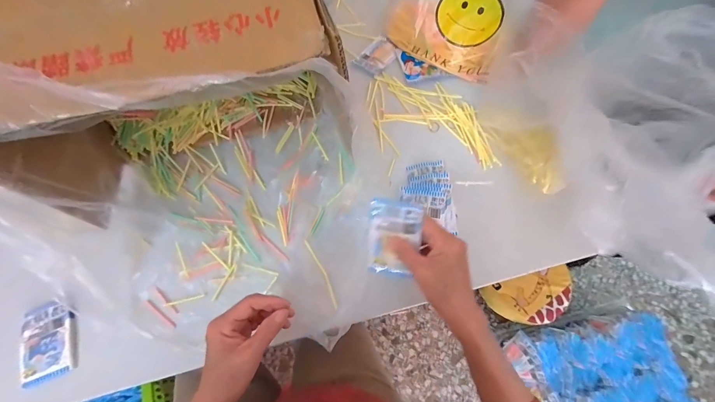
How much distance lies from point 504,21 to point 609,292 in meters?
1.056

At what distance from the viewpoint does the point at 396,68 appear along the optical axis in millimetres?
626

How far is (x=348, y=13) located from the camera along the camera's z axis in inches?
28.11

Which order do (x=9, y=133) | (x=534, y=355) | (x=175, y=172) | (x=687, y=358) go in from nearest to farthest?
(x=9, y=133) → (x=175, y=172) → (x=534, y=355) → (x=687, y=358)

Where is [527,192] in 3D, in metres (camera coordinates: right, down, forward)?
(0.289, -0.015, 0.530)

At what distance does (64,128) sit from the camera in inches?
12.98

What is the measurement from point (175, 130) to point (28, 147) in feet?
0.662

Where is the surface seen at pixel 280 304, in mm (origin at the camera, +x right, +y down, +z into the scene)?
(-88, 118, 354)

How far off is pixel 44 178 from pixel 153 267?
18.0cm

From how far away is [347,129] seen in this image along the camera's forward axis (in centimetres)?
56.5

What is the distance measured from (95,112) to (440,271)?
1.293 ft

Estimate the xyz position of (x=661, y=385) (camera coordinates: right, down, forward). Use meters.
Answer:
(0.839, 0.510, 0.860)

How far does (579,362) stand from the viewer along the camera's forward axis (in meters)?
0.853

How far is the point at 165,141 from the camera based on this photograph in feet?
1.802

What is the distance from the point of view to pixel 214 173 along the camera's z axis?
553mm

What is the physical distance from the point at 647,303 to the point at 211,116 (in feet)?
4.879

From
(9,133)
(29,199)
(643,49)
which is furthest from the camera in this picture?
(643,49)

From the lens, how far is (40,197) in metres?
0.376

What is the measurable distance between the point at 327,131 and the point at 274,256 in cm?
24.1

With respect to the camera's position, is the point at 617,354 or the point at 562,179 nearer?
the point at 562,179

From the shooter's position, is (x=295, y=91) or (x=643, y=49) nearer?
(x=643, y=49)

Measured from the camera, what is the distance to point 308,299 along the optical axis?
17.84 inches

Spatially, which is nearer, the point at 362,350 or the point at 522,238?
the point at 362,350
